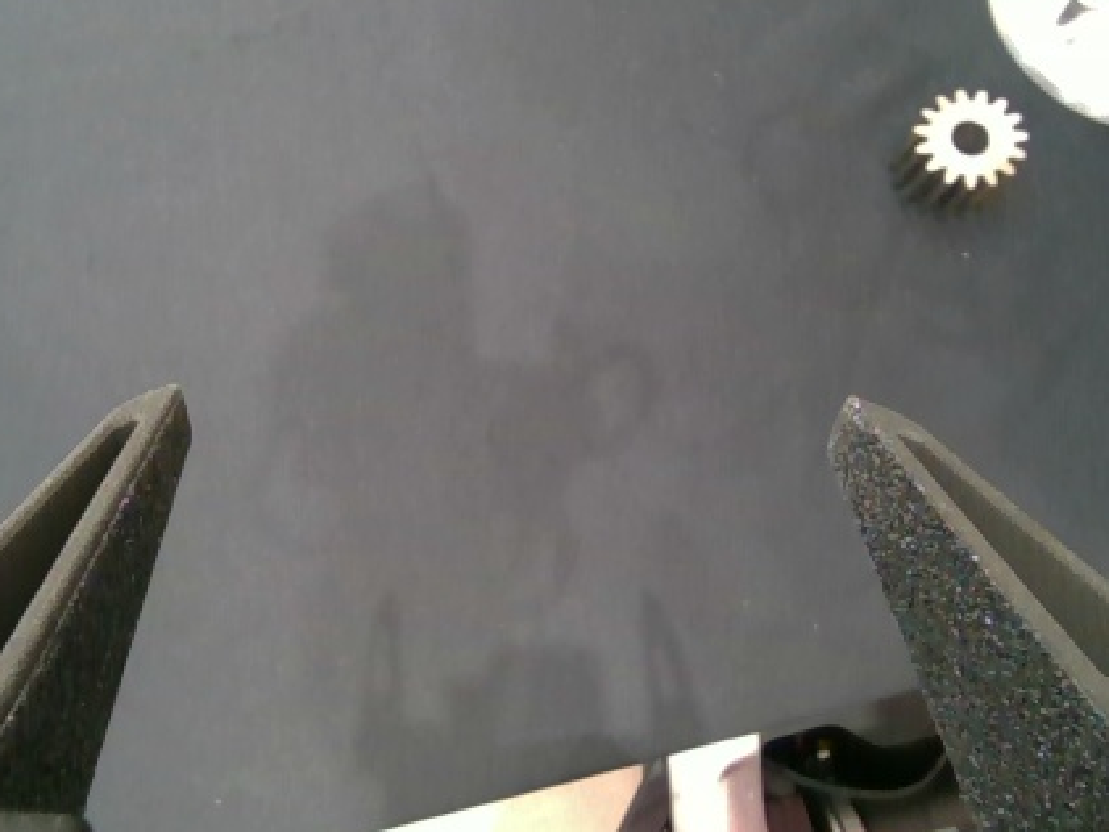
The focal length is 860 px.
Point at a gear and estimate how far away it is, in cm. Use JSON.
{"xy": [962, 154], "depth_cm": 33.2}
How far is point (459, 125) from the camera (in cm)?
38.0
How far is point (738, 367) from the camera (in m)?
0.35
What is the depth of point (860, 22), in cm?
37.3
